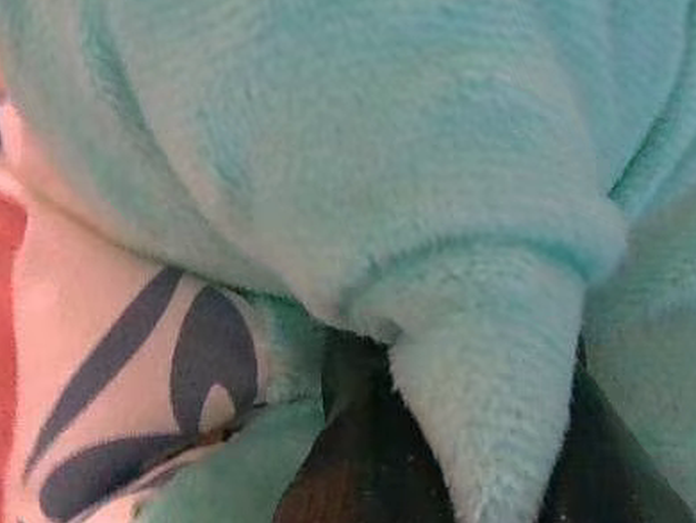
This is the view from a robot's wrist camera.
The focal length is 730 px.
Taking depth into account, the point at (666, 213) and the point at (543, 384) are 4.7 cm apart.
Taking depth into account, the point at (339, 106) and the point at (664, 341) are 5.7 cm apart.
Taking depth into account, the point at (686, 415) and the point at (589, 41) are 5.0 cm apart.
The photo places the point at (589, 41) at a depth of 7.2 cm.
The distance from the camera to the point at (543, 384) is 6.1 cm.
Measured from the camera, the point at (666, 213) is 9.6 cm away.
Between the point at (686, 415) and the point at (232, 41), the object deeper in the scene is the point at (686, 415).
